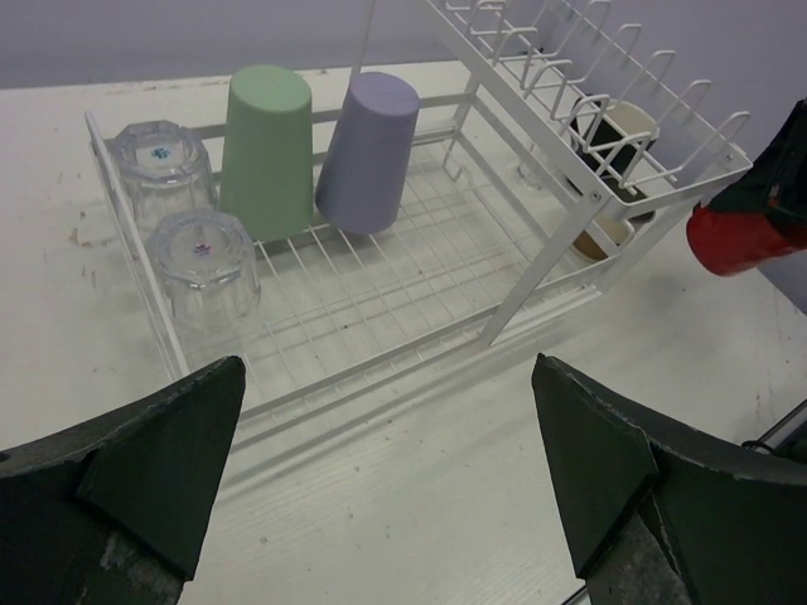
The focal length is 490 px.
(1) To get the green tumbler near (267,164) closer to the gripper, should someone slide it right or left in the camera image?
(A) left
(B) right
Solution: B
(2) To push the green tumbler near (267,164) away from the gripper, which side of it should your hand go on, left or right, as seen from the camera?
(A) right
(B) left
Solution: A
